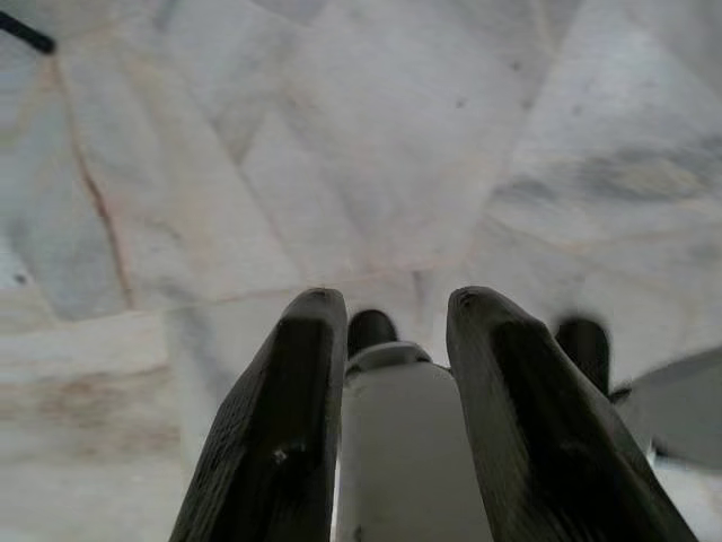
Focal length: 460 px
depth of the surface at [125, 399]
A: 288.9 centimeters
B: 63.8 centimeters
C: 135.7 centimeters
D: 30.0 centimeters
B: 63.8 centimeters
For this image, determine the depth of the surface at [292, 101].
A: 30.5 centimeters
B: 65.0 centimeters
B: 65.0 centimeters
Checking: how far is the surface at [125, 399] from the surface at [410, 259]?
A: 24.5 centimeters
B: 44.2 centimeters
B: 44.2 centimeters
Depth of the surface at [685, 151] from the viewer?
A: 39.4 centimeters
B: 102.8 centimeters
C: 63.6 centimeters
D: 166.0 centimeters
C: 63.6 centimeters
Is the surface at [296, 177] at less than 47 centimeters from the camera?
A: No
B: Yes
A: No
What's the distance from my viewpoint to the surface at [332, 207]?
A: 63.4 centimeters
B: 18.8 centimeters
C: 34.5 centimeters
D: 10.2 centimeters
A: 63.4 centimeters
